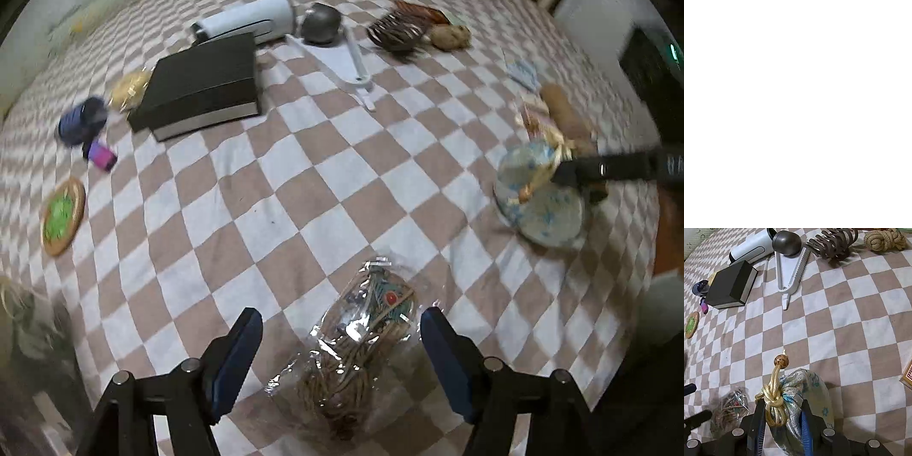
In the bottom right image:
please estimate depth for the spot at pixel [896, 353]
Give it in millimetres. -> 156 mm
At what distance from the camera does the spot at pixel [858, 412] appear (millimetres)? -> 154 mm
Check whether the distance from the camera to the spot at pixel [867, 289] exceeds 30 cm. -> No
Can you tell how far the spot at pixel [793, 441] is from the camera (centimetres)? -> 9.2 cm
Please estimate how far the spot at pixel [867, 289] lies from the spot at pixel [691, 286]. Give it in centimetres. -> 70.9 cm
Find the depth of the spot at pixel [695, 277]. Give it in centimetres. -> 56.9 cm
